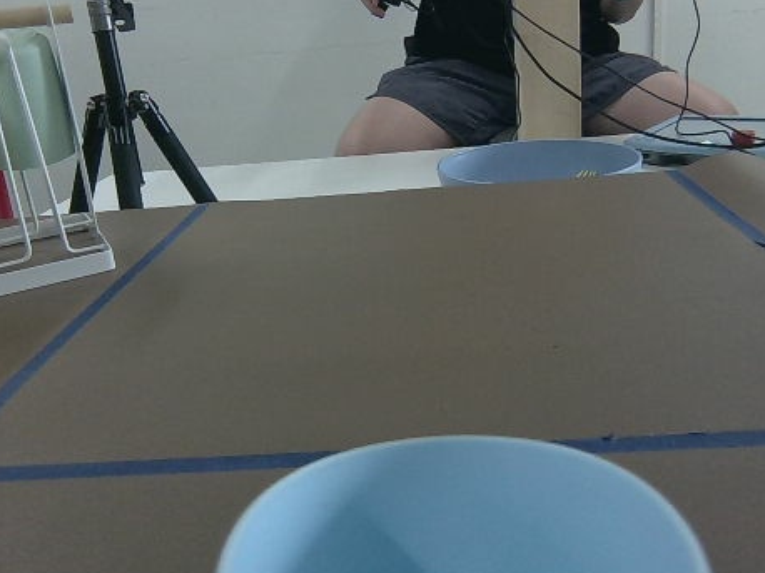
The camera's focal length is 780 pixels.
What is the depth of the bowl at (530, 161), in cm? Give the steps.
True span ~ 19.7 cm
Opposite edges: (437, 166), (641, 154)
Span in pixels = sqrt((641 - 437)**2 + (166 - 154)**2) = 204 px
Distance = focal length * true span / span in pixels = 780 * 19.7 / 204 = 75.3 cm
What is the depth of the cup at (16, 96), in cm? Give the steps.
True span ~ 9.1 cm
Opposite edges: (7, 30), (26, 167)
Span in pixels = sqrt((26 - 7)**2 + (167 - 30)**2) = 138 px
Distance = focal length * true span / span in pixels = 780 * 9.1 / 138 = 51.4 cm
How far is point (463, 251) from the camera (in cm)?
50.1
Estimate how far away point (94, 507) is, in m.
0.275
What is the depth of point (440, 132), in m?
1.435
